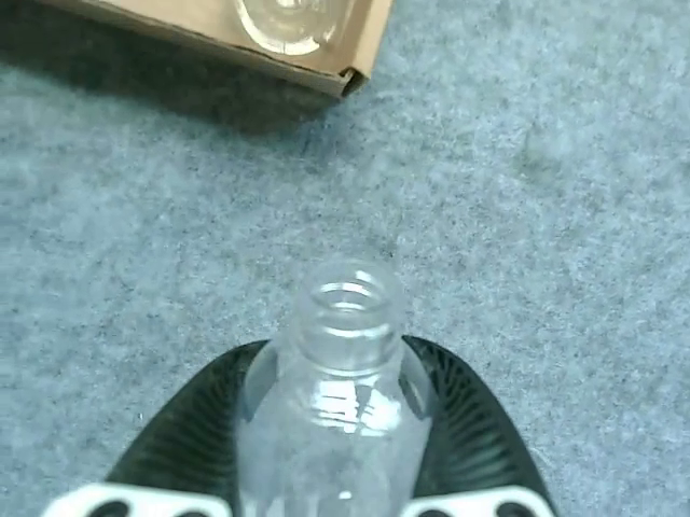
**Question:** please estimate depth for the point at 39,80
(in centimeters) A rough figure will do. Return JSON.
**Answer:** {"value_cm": 16}

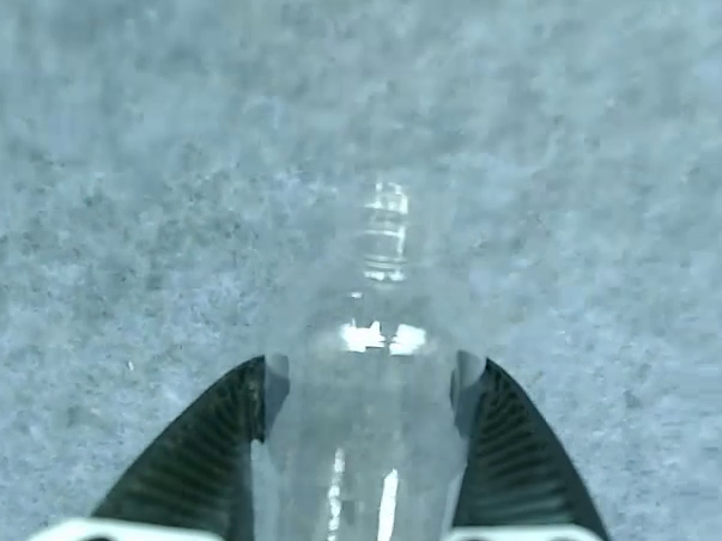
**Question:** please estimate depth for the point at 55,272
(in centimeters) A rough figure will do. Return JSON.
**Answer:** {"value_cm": 13}

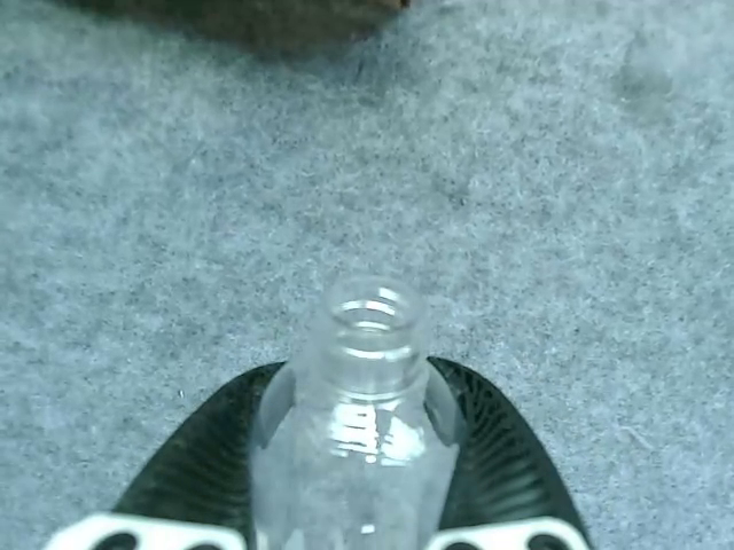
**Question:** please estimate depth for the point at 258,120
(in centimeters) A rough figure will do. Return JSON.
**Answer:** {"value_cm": 16}

